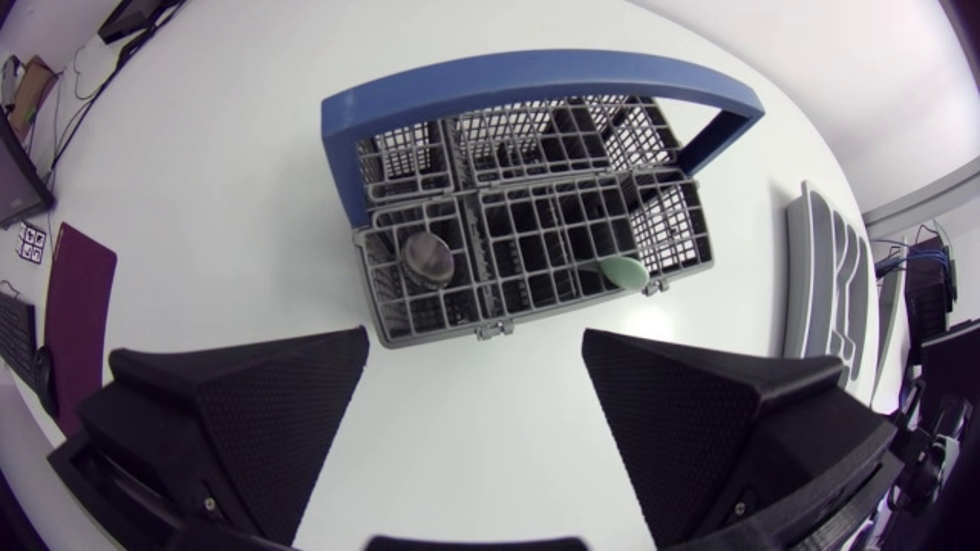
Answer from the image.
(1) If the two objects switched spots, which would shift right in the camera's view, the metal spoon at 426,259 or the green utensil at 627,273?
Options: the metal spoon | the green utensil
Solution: the metal spoon
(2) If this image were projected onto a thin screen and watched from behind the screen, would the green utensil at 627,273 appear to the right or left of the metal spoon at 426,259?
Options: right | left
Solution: left
